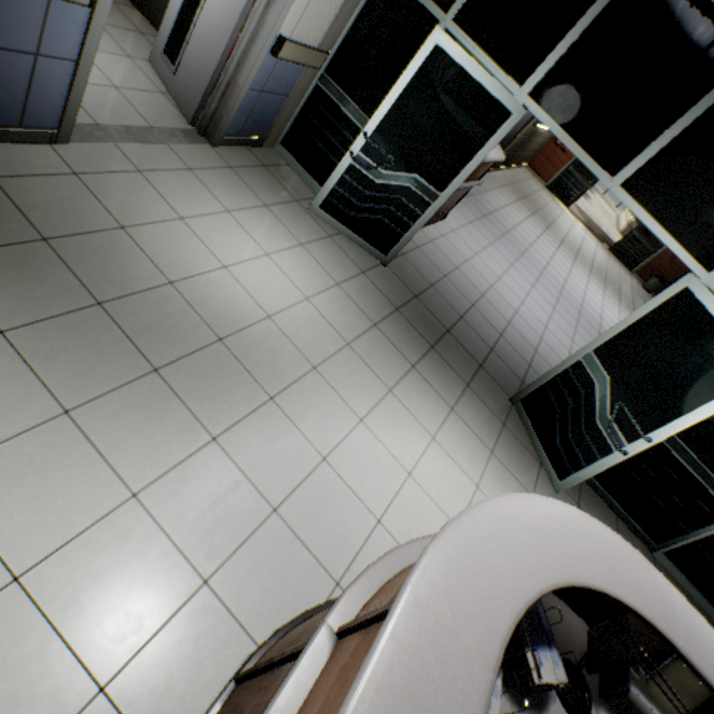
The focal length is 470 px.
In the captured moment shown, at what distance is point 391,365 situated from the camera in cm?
401

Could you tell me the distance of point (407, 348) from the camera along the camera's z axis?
4.31 meters

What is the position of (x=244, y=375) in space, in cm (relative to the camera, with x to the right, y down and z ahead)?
(-70, 11, 299)

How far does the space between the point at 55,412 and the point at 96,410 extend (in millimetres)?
169

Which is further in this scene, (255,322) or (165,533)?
(255,322)

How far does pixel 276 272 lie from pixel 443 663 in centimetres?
309

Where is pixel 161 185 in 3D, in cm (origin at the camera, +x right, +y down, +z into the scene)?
(-150, -133, 358)

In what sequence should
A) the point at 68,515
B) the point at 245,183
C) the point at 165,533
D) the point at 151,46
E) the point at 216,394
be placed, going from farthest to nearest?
1. the point at 151,46
2. the point at 245,183
3. the point at 216,394
4. the point at 165,533
5. the point at 68,515

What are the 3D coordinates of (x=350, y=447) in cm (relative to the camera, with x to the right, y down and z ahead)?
(-4, 59, 317)

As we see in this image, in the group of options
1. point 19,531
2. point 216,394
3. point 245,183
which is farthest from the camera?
point 245,183

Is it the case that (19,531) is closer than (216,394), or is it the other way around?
(19,531)

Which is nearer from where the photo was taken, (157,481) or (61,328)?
(157,481)

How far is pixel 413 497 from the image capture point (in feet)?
10.7

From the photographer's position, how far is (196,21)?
3994 mm

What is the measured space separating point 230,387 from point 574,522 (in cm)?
195

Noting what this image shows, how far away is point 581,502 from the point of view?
14.9 feet

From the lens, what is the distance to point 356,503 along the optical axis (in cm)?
293

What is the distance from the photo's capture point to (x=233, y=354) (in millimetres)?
3032

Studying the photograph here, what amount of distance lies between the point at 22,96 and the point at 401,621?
11.2 feet

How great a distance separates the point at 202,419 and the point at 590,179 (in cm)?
1629

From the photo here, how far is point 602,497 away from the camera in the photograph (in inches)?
189

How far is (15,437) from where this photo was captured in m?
2.06

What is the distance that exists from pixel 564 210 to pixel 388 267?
40.6 ft
